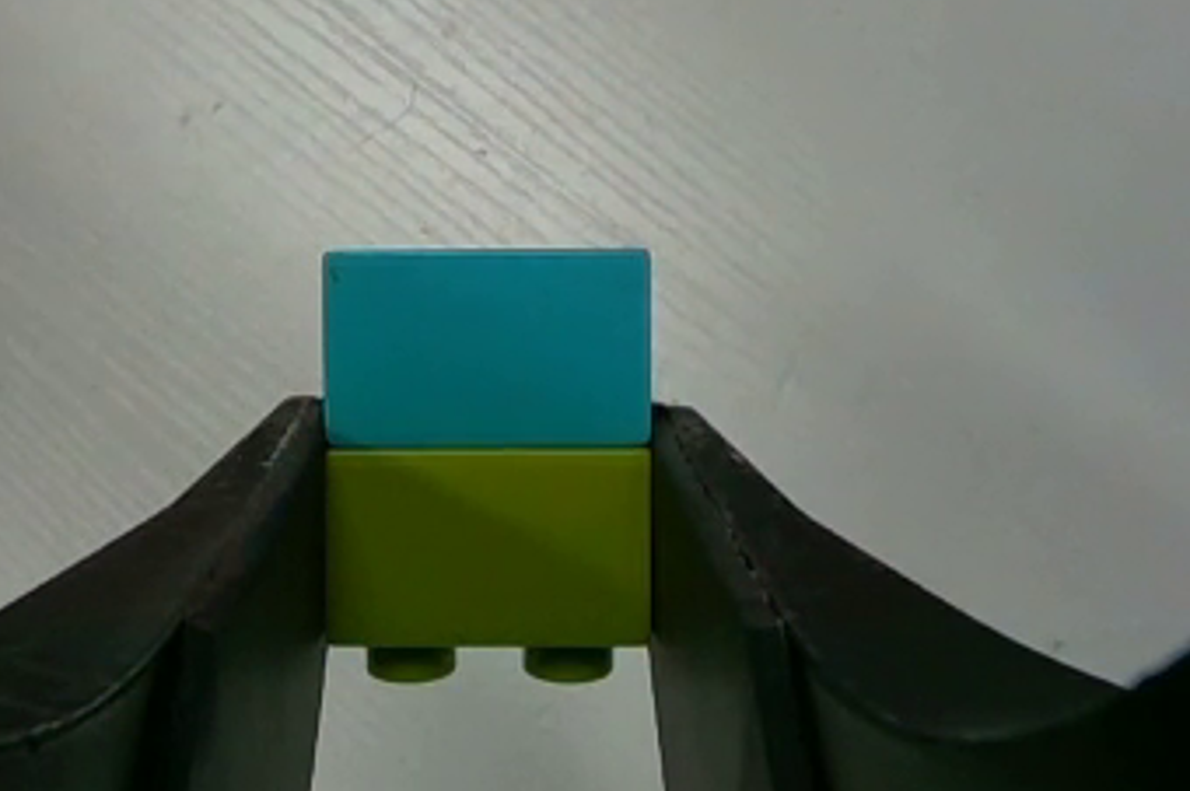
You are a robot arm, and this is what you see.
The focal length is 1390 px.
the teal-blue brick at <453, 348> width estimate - 0.018 m
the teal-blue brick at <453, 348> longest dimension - 0.031 m
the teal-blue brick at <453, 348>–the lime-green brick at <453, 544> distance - 0.019 m
